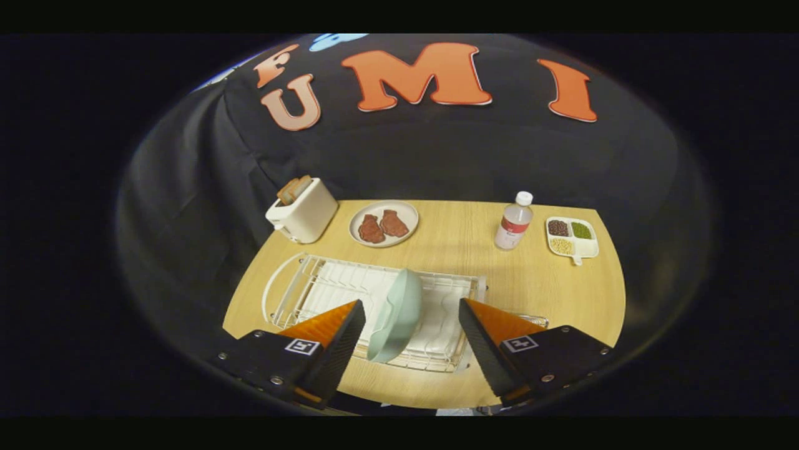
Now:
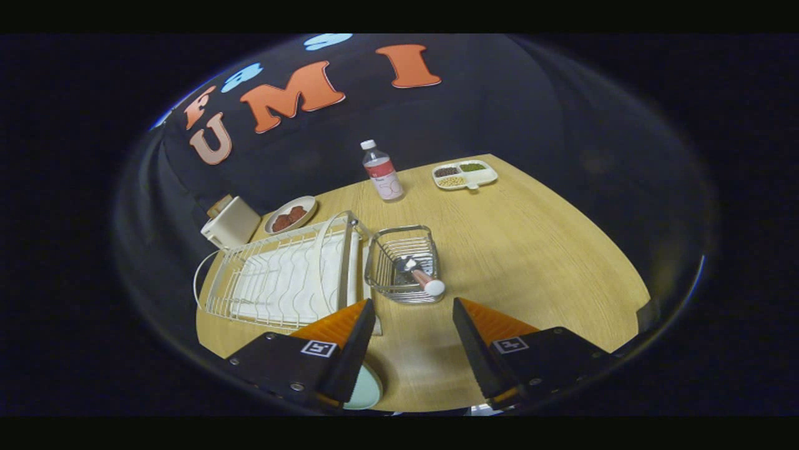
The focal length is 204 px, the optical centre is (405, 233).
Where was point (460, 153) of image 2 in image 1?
[571, 200]
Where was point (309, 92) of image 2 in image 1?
[446, 80]
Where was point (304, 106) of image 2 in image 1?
[435, 95]
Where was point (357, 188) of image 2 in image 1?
[464, 210]
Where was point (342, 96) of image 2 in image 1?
[488, 99]
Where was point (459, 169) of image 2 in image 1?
[570, 228]
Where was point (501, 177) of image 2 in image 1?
[599, 254]
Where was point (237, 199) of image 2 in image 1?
[317, 182]
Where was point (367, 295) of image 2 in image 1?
[469, 352]
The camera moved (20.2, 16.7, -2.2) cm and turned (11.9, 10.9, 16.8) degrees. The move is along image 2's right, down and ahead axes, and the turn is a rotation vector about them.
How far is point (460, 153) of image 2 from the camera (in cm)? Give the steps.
In image 1: (571, 200)
Lens distortion: too large to triangulate
Depth by eye ≈ 62.8 cm
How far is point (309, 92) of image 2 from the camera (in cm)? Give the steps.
In image 1: (446, 80)
Lens distortion: too large to triangulate
Depth by eye ≈ 42.3 cm
